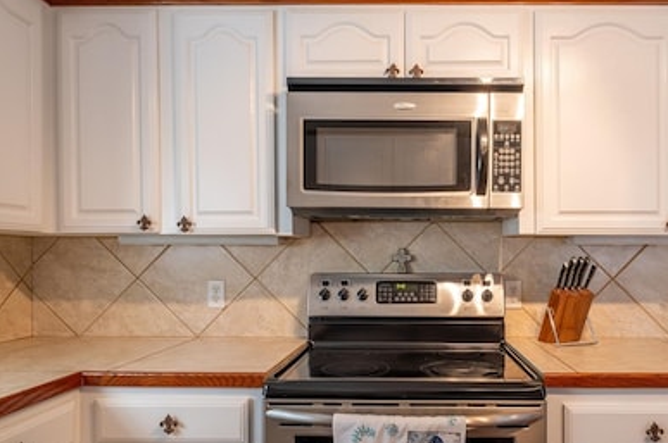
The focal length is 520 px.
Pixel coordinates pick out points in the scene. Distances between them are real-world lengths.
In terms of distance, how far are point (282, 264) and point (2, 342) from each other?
42.1 inches

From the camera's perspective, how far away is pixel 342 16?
183 centimetres

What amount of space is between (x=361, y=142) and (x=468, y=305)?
0.72 metres

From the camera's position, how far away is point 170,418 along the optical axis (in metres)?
1.49

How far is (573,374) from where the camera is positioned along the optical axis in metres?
1.41

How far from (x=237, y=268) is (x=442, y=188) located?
914mm

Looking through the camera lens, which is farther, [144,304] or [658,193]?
[144,304]

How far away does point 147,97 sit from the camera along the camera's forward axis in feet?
6.18

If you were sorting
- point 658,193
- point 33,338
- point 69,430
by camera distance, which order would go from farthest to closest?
point 33,338, point 658,193, point 69,430

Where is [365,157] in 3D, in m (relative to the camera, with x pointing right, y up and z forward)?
(0.11, 0.21, 1.73)

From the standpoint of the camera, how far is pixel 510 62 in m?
1.77

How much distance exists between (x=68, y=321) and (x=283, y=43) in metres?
1.40

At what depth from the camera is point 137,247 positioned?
85.5 inches

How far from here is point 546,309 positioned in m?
1.96

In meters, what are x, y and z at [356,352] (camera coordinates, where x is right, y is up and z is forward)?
(0.08, -0.47, 1.84)

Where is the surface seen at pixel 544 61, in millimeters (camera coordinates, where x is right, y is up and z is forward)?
(724, 548, 1761)

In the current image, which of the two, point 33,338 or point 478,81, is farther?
point 33,338

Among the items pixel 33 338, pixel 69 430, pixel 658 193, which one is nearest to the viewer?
pixel 69 430

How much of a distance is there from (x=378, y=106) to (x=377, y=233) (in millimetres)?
556

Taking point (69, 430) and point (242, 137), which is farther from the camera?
point (242, 137)

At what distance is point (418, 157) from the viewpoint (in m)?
1.72

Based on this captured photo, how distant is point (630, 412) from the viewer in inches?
54.9

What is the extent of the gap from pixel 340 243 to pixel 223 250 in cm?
48
